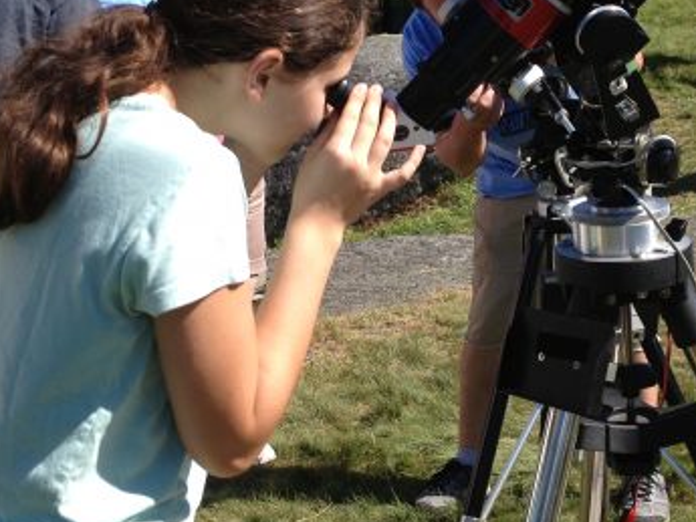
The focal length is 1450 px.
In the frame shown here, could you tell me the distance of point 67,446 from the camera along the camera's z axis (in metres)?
1.59

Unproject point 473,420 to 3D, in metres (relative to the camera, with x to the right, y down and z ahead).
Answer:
(0.35, 0.44, 4.02)

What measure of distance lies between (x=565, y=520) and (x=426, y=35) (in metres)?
1.37

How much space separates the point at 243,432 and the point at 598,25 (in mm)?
721

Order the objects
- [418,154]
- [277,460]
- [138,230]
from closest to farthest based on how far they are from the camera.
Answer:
[138,230] → [418,154] → [277,460]

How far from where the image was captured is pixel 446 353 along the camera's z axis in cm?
540

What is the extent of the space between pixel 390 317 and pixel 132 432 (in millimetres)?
4357

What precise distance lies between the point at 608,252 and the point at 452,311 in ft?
13.0

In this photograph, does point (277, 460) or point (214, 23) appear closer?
point (214, 23)

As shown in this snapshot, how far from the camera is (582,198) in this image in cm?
206

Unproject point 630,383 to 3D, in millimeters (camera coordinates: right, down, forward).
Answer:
(431, 188, 2204)

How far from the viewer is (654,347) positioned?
7.94ft

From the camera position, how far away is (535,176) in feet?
8.30

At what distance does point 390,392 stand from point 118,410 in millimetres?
3458

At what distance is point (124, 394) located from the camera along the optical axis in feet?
5.24

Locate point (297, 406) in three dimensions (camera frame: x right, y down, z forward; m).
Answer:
(-0.17, 0.50, 5.00)

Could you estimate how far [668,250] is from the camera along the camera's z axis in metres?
1.96

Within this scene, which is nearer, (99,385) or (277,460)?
(99,385)

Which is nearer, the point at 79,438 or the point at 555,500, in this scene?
the point at 79,438

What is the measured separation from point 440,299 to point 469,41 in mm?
4196

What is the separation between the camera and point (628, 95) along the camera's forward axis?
6.43 ft

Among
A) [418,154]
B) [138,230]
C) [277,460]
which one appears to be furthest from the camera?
[277,460]

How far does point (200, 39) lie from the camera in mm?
1666
